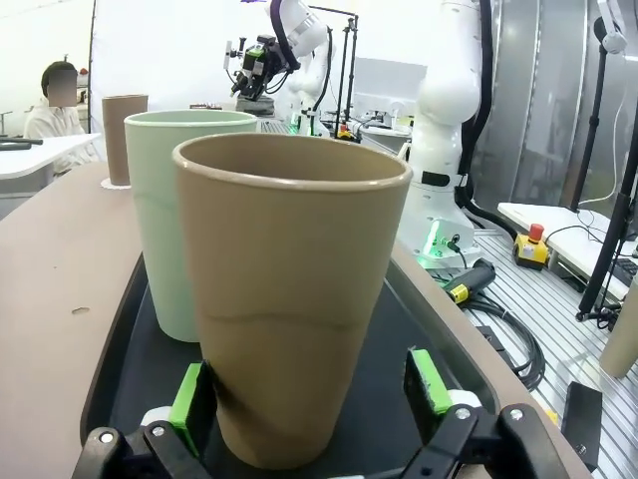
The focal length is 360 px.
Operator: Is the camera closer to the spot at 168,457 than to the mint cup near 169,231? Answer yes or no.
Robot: Yes.
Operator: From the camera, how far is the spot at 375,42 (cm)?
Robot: 240.6 cm.
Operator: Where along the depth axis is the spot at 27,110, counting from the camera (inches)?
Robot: 107.5 in.
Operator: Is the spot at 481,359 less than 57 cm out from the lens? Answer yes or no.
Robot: Yes.
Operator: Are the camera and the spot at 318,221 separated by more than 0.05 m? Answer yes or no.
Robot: Yes.
